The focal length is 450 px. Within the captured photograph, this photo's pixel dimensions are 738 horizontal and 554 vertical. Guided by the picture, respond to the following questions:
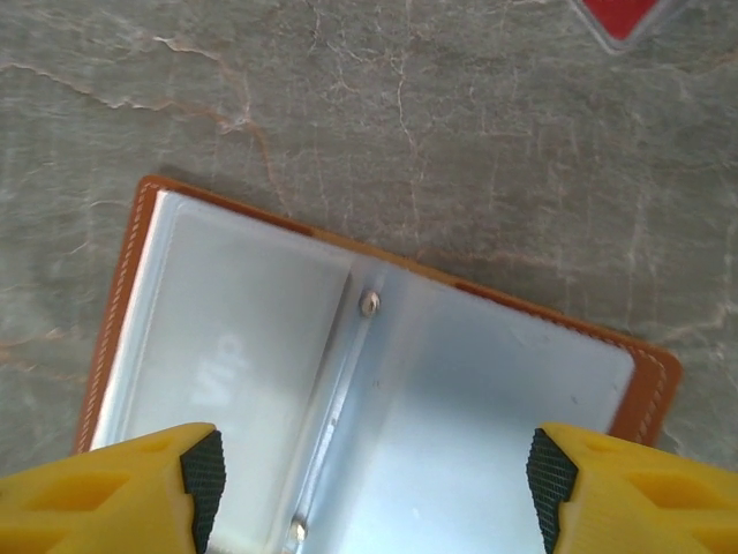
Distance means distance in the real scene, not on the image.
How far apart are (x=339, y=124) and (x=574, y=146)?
0.06m

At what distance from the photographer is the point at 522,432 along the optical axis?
4.38 inches

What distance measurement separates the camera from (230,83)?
0.447ft

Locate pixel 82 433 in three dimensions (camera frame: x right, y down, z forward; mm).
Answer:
(-100, 55, 153)

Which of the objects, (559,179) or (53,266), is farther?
(53,266)

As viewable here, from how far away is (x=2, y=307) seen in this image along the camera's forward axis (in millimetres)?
161

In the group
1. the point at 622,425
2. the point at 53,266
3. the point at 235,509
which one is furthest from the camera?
the point at 53,266

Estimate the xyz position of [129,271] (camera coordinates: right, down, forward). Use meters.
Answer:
(-0.076, 0.000, 0.140)

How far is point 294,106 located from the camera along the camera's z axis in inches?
5.20

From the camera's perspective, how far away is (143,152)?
0.14 m

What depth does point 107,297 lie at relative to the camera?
150mm

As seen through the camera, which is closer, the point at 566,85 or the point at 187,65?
the point at 566,85

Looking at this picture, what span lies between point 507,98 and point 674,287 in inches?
2.53

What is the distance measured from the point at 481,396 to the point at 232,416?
7.1 centimetres

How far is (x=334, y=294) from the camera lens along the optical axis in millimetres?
121

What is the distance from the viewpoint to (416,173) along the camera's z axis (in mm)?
125

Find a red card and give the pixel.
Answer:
(623, 14)

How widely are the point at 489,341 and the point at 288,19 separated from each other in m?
0.11
